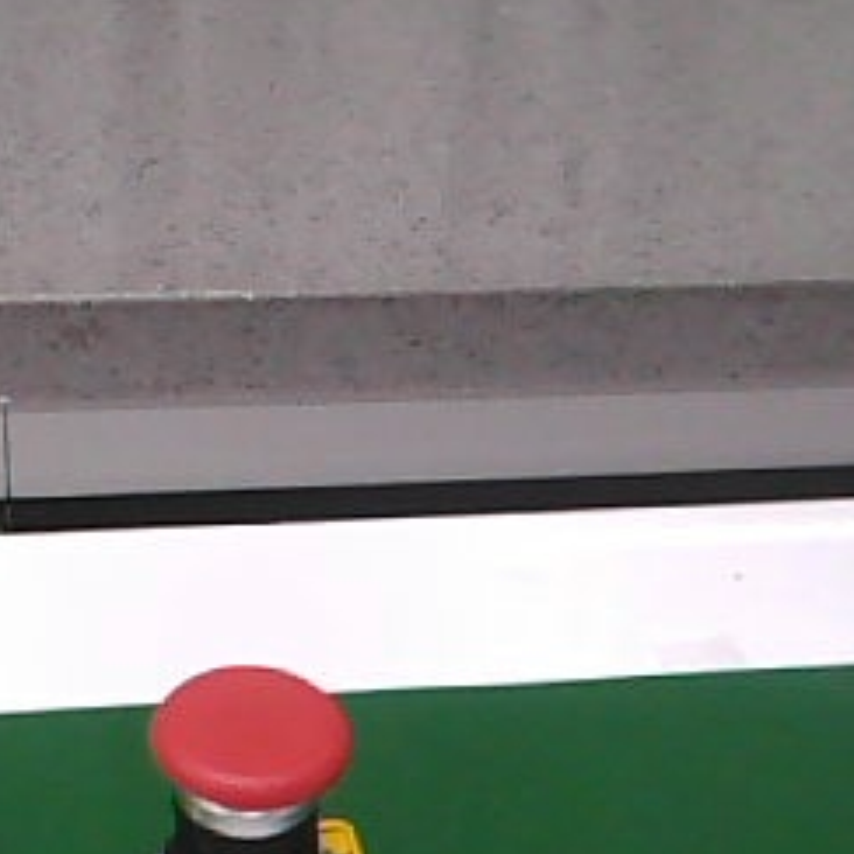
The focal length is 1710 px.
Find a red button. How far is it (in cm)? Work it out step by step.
Location: (250, 736)
Endpoints: (152, 738), (351, 738)
Size in the image = 351 - 152 = 199 px
Actual size ≈ 3.5 cm
Depth = focal length * actual size / size in the image = 1710 * 3.5 / 199 = 30.1 cm
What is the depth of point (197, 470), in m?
0.603
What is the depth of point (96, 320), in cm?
54.4
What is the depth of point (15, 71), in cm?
67.1
